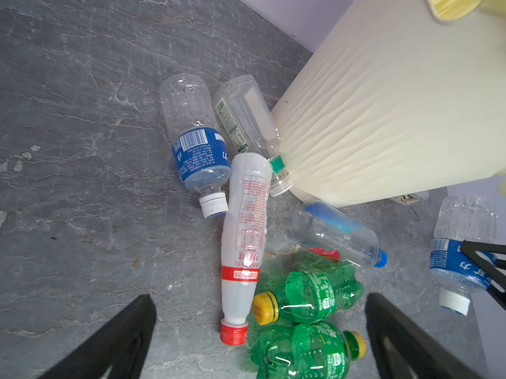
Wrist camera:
<question>Select the object that is smaller in real life: the blue-labelled bottle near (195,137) or the yellow cap near (265,307).</question>
<answer>yellow cap</answer>
<question>With respect to the camera, is the blue cap near (383,258) moved farther or closer when it's brought to the blue-labelled bottle?</question>
<answer>closer</answer>
<question>Going by the photo, to move the blue cap near (383,258) to where the blue-labelled bottle is, would you go right or left?</question>
<answer>left</answer>
<question>Which is it for the yellow cap near (265,307) to reach the blue cap near (383,258): farther from the camera, or closer to it?</question>
<answer>farther</answer>
<question>Toward the blue-labelled bottle, does the yellow cap near (265,307) need to move up or down in the image?</question>
<answer>up</answer>
<question>Which direction, right or left, would a robot push the yellow cap near (265,307) to get it to the blue cap near (383,258)?</question>
<answer>right</answer>
<question>As seen in the frame, should the blue cap near (383,258) be carried up or down to reach the blue-labelled bottle?</question>
<answer>up</answer>
